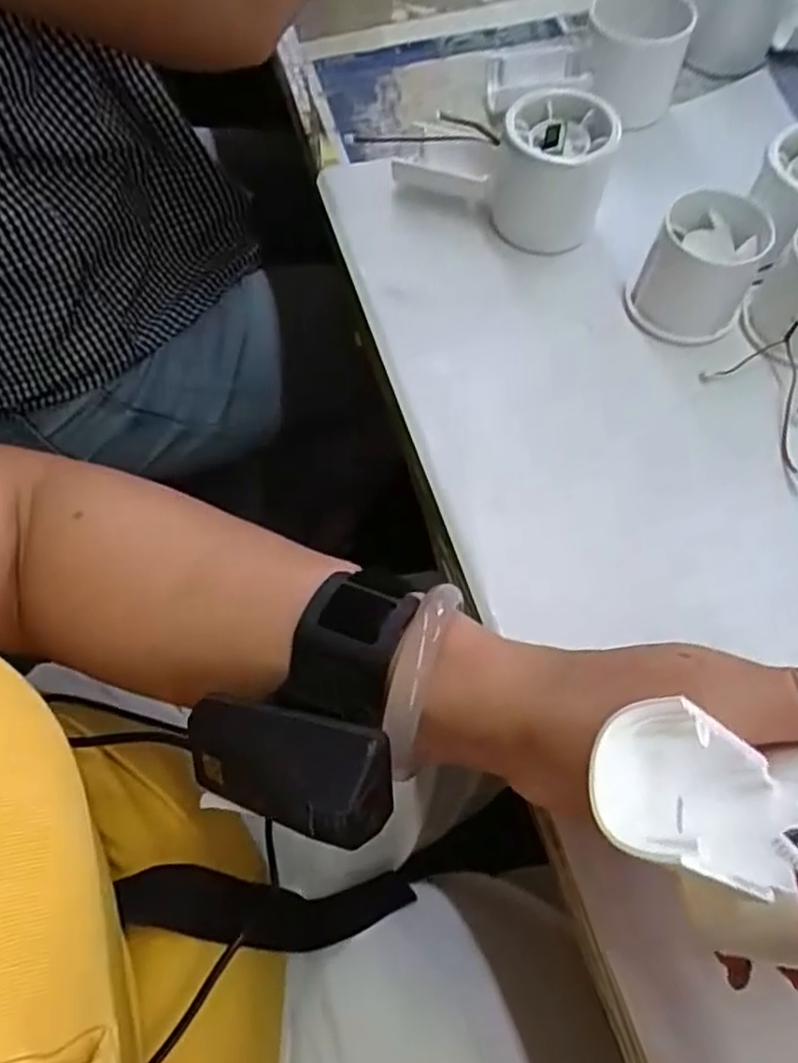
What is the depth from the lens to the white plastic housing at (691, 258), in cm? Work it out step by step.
Opposite edges: (736, 194), (662, 341)
Physical size parallel to the image plane ≈ 8.2 cm
Size in pixels = √((736 − 662)² + (341 − 194)²) = 165 px
Focal length ≈ 720 px
Distance = focal length × physical size ÷ size in pixels = 720 × 8.2 ÷ 165 = 35.8 cm
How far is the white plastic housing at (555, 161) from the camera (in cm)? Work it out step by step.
Opposite edges: (555, 87), (555, 255)
Physical size parallel to the image plane ≈ 8.9 cm
Size in pixels = 255 − 87 = 168 px
Distance = focal length × physical size ÷ size in pixels = 720 × 8.9 ÷ 168 = 38.1 cm
